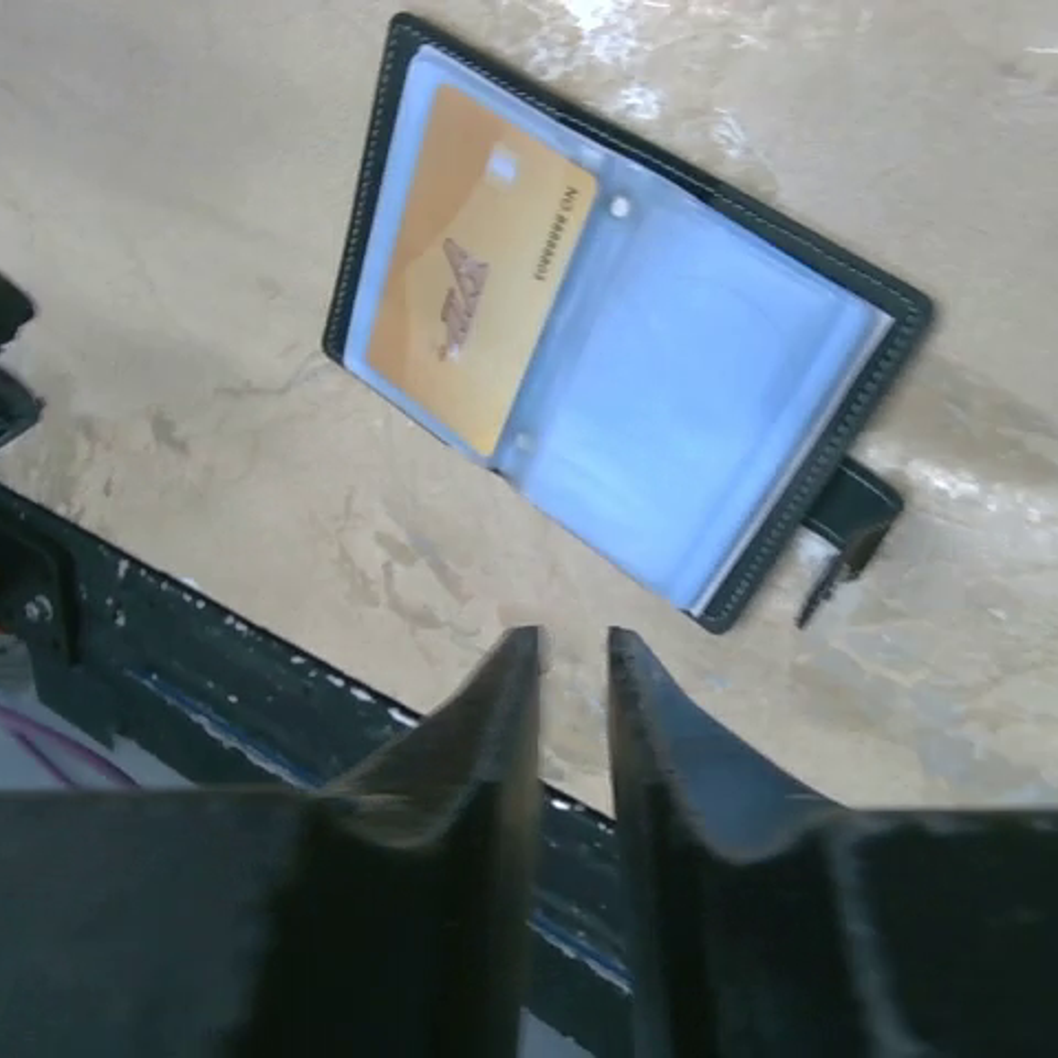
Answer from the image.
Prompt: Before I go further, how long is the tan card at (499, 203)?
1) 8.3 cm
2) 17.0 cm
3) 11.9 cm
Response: 1)

